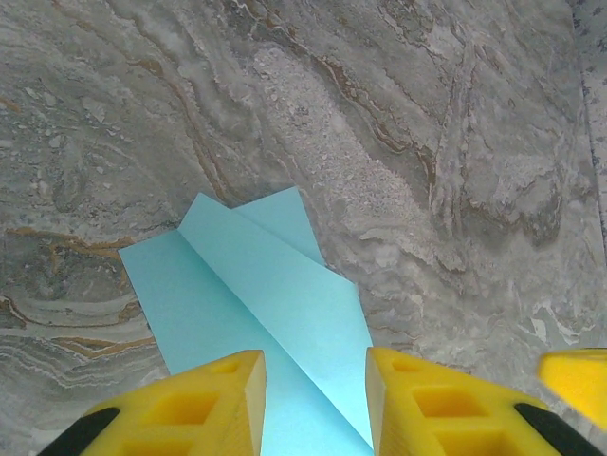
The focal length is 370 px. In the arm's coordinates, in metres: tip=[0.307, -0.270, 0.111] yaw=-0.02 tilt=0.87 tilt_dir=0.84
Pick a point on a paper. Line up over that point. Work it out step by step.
Paper: pixel (237, 280)
Spot straight below the gripper: (184, 335)
Gap right in the picture: about 0.017 m
Gap up in the picture: about 0.024 m
Picture right, in the arm's axes = (cos(yaw), sin(yaw)) = (cos(-0.02), sin(-0.02)) = (1.000, -0.020)
Picture up, in the arm's axes = (-sin(yaw), cos(yaw)) = (0.020, 1.000)
Move = gap right * picture right + gap up * picture up = 0.017 * (1.000, -0.020) + 0.024 * (0.020, 1.000) = (0.017, 0.024) m
Target = tip + move = (0.307, -0.270) + (0.017, 0.024) = (0.324, -0.246) m
Distance to move = sqrt(0.017^2 + 0.024^2) = 0.029 m
Lined up before moving (within 0.02 m)? 0.029 >= 0.02, so no
